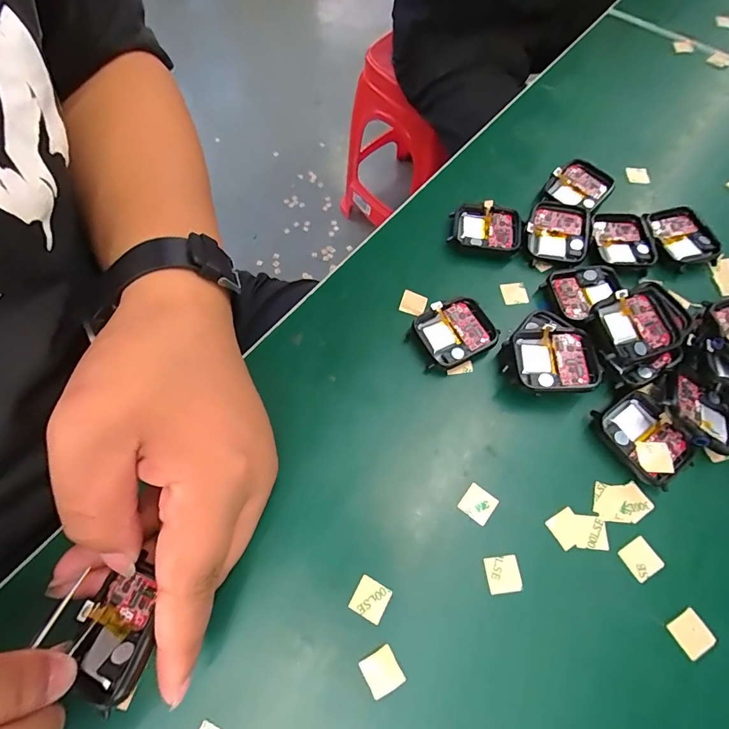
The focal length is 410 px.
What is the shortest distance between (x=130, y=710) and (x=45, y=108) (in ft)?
0.826

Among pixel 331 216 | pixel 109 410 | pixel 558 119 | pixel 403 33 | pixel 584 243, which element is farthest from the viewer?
pixel 331 216

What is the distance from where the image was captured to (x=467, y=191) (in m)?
0.285

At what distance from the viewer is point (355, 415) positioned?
0.225 m

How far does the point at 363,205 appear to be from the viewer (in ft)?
3.545

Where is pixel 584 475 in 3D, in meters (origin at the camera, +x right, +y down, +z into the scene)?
(0.115, 0.058, 0.213)

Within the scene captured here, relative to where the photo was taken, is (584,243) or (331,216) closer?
(584,243)

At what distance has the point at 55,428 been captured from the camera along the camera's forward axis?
14.1cm

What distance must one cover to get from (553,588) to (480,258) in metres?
0.192

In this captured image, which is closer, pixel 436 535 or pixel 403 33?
pixel 436 535

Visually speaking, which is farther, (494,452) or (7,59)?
(494,452)

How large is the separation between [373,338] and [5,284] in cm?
17.5

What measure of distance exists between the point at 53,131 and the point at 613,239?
31.0cm

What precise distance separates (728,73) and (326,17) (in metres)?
1.980

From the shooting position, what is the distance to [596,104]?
1.115 ft

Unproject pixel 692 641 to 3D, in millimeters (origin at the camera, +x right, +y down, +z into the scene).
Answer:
(147, 124, 182)

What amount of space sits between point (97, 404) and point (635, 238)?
31.4 cm

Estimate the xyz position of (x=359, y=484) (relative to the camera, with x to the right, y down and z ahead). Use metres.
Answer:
(-0.002, 0.062, 0.211)

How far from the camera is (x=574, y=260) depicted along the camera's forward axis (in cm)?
26.0

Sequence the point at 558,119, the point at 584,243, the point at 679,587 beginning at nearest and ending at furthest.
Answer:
the point at 679,587
the point at 584,243
the point at 558,119

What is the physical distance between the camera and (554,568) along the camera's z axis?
0.635ft

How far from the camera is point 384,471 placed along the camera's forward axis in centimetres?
21.4

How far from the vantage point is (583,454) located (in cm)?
21.8
